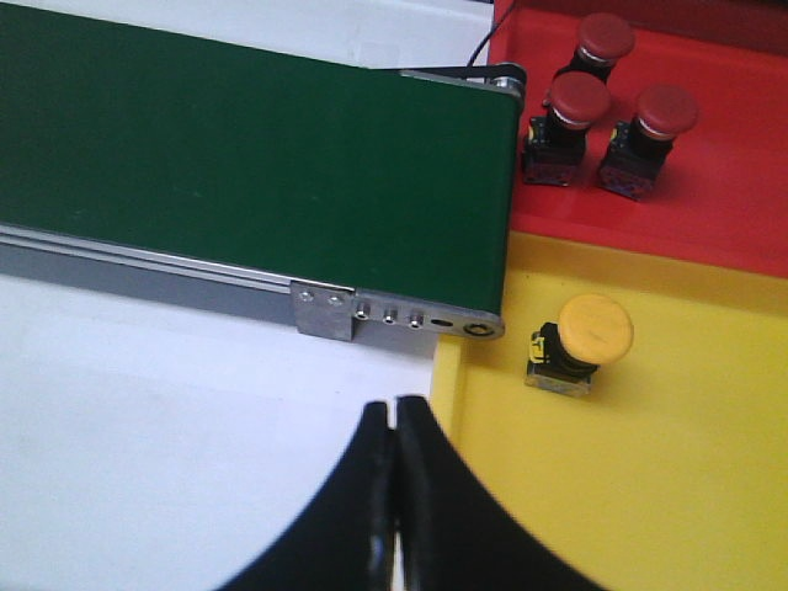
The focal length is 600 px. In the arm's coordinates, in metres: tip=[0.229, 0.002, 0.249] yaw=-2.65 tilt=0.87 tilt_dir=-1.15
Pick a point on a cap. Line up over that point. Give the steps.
Cap: pixel (595, 326)
Going straight down, the gripper lands at: (367, 557)
Gap right in the picture ≈ 0.110 m
Gap up in the picture ≈ 0.098 m
Picture right, in the arm's axes = (cos(yaw), sin(yaw)) = (cos(-2.65), sin(-2.65)) = (-0.882, -0.472)
Picture up, in the arm's axes = (-sin(yaw), cos(yaw)) = (0.472, -0.882)
Move = gap right · picture right + gap up · picture up = 0.110 · (-0.882, -0.472) + 0.098 · (0.472, -0.882) = (-0.051, -0.138) m
Goal = tip + move = (0.229, 0.002) + (-0.051, -0.138) = (0.178, -0.136) m
Length of the move = √((-0.051)² + (-0.138)²) = 0.147 m
Lined up already (within 0.02 m)? 0.147 ≥ 0.02, so no
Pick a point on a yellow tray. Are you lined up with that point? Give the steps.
Yellow tray: pixel (649, 479)
Going straight down, the gripper lands at: (367, 557)
Gap right in the picture ≈ 0.159 m
Gap up in the picture ≈ 0.040 m
Picture right, in the arm's axes = (cos(yaw), sin(yaw)) = (cos(-2.65), sin(-2.65)) = (-0.882, -0.472)
Picture up, in the arm's axes = (-sin(yaw), cos(yaw)) = (0.472, -0.882)
Move = gap right · picture right + gap up · picture up = 0.159 · (-0.882, -0.472) + 0.040 · (0.472, -0.882) = (-0.121, -0.110) m
Goal = tip + move = (0.229, 0.002) + (-0.121, -0.110) = (0.108, -0.108) m
Length of the move = √((-0.121)² + (-0.110)²) = 0.164 m
Lined up (within 0.02 m)? 0.164 ≥ 0.02, so no
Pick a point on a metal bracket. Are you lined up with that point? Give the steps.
Metal bracket: pixel (321, 307)
Going straight down, the gripper lands at: (367, 557)
Gap right in the picture ≈ -0.027 m
Gap up in the picture ≈ 0.120 m
Picture right, in the arm's axes = (cos(yaw), sin(yaw)) = (cos(-2.65), sin(-2.65)) = (-0.882, -0.472)
Picture up, in the arm's axes = (-sin(yaw), cos(yaw)) = (0.472, -0.882)
Move = gap right · picture right + gap up · picture up = -0.027 · (-0.882, -0.472) + 0.120 · (0.472, -0.882) = (0.080, -0.093) m
Goal = tip + move = (0.229, 0.002) + (0.080, -0.093) = (0.309, -0.091) m
Length of the move = √(0.080² + (-0.093)²) = 0.123 m
Lined up (within 0.02 m)? 0.123 ≥ 0.02, so no
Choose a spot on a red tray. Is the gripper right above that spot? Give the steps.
Red tray: pixel (715, 209)
Going straight down, the gripper lands at: (367, 557)
Gap right in the picture ≈ 0.244 m
Gap up in the picture ≈ 0.223 m
Picture right, in the arm's axes = (cos(yaw), sin(yaw)) = (cos(-2.65), sin(-2.65)) = (-0.882, -0.472)
Picture up, in the arm's axes = (-sin(yaw), cos(yaw)) = (0.472, -0.882)
Move = gap right · picture right + gap up · picture up = 0.244 · (-0.882, -0.472) + 0.223 · (0.472, -0.882) = (-0.110, -0.312) m
Goal = tip + move = (0.229, 0.002) + (-0.110, -0.312) = (0.119, -0.310) m
Length of the move = √((-0.110)² + (-0.312)²) = 0.331 m
Lined up (within 0.02 m)? 0.331 ≥ 0.02, so no
